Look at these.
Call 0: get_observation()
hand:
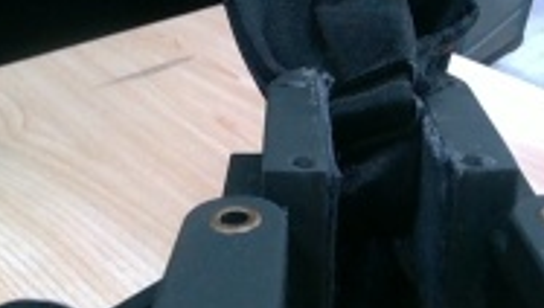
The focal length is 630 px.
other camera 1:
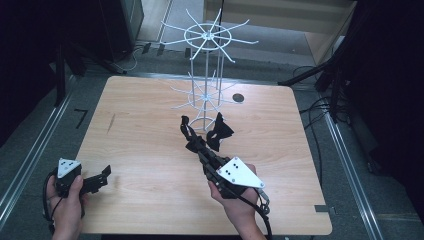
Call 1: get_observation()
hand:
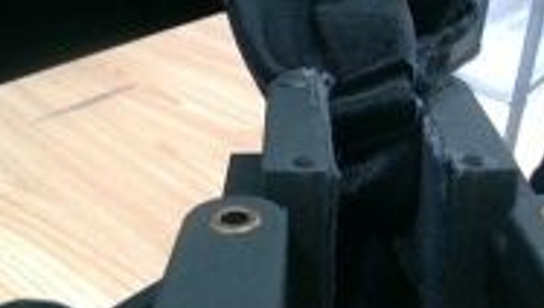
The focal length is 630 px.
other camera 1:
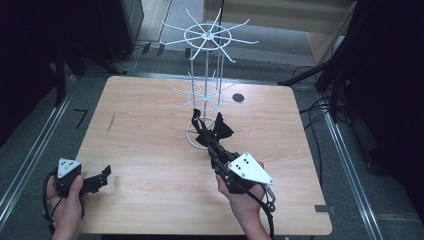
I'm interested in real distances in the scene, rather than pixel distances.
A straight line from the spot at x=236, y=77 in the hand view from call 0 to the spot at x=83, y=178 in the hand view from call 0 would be 16.5 cm long.
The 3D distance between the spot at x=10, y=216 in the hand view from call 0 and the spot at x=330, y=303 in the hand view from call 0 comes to 31.7 cm.
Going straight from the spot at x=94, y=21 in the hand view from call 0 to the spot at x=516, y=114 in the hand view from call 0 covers 100.0 cm.
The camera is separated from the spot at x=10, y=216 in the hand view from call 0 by 36.0 cm.
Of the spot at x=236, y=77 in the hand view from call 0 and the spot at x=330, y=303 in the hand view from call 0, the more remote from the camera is the spot at x=236, y=77 in the hand view from call 0.
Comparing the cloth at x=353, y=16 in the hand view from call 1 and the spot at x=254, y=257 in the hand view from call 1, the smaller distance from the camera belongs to the spot at x=254, y=257 in the hand view from call 1.
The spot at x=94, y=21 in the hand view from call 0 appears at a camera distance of 128.9 cm.
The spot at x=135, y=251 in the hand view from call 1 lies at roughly 36.6 cm from the camera.
